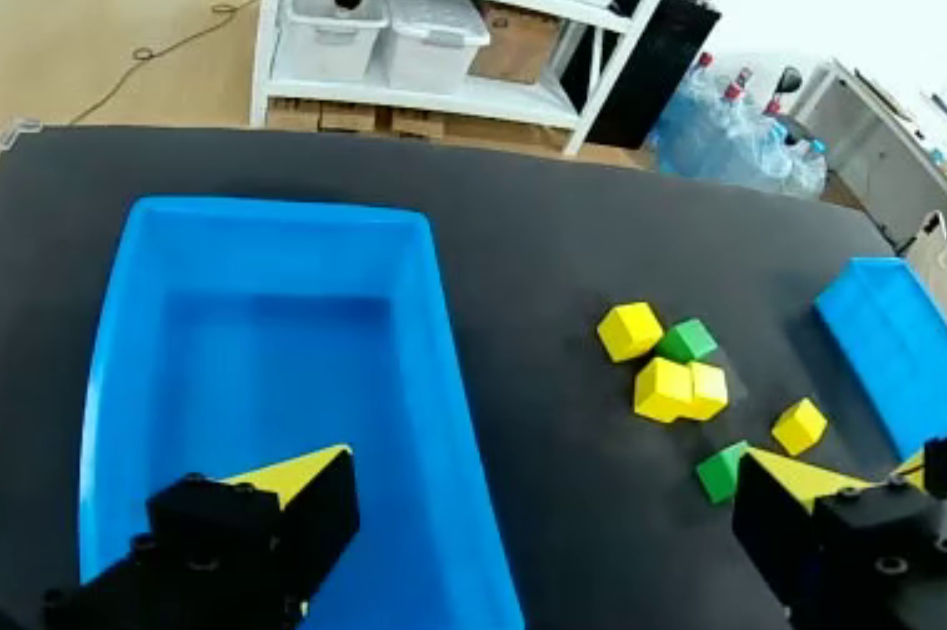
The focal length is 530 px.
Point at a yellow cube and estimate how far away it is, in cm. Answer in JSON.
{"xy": [628, 328], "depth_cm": 36.4}
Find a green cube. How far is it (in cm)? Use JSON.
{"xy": [688, 341], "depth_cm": 37.7}
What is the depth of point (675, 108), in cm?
200.3
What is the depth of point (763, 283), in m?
0.53
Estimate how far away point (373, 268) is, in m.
0.30
